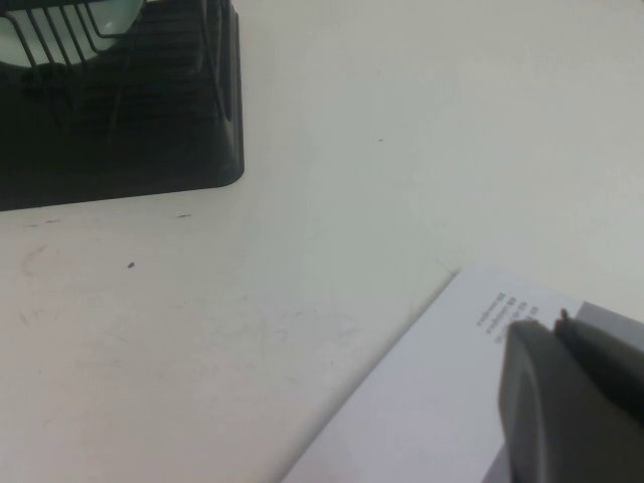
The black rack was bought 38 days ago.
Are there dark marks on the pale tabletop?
Yes, there are a few small dark marks on the tabletop.
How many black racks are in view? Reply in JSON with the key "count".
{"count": 1}
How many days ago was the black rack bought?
The black rack was bought 38 days ago.
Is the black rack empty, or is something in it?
The black rack has something pale in it.
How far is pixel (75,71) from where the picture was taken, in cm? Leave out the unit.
43.1
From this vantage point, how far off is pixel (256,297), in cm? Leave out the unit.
30.9
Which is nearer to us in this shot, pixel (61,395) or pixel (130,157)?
pixel (61,395)
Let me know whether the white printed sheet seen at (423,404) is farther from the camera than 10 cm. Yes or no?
yes
